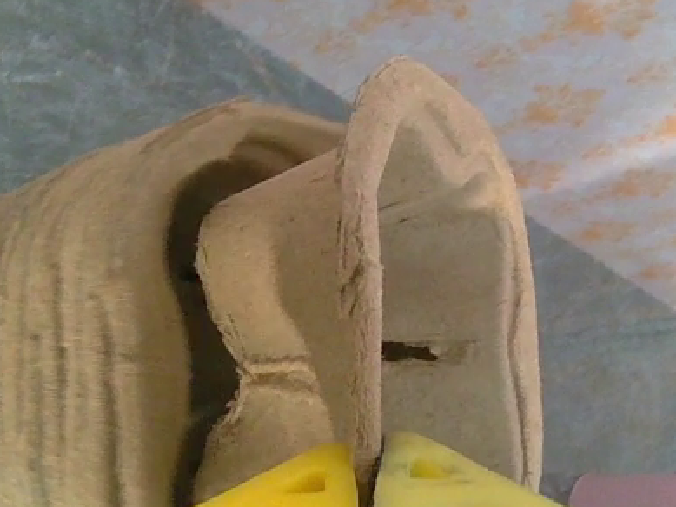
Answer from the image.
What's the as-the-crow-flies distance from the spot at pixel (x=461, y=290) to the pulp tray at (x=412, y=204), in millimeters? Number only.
20
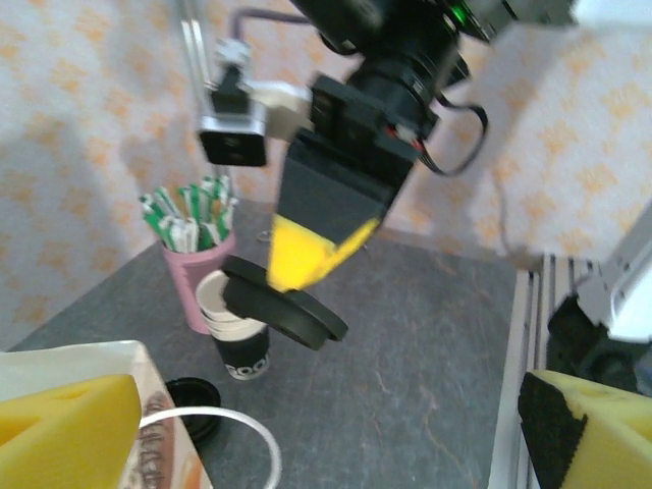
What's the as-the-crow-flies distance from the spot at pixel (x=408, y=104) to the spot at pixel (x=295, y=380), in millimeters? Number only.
425
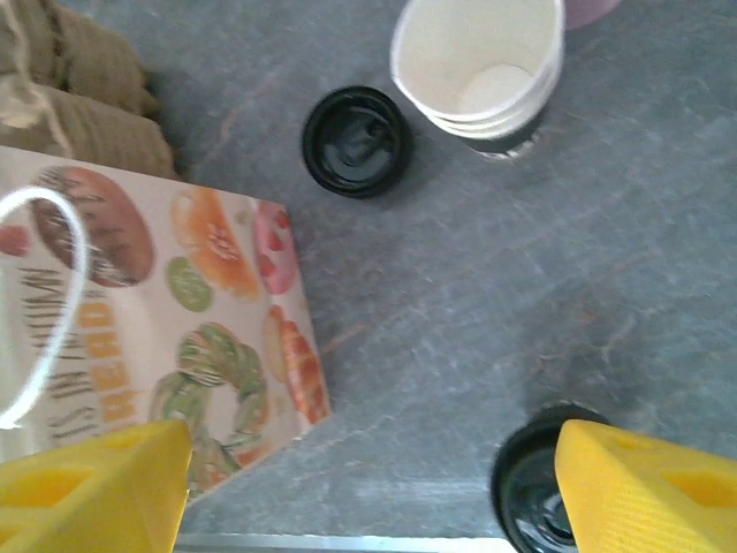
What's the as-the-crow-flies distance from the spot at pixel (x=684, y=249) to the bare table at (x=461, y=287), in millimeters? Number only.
164
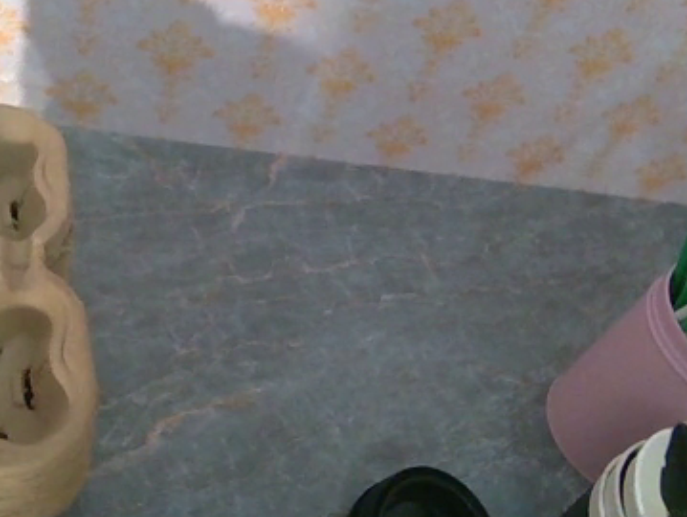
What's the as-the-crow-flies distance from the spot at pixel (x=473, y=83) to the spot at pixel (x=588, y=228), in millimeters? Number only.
199
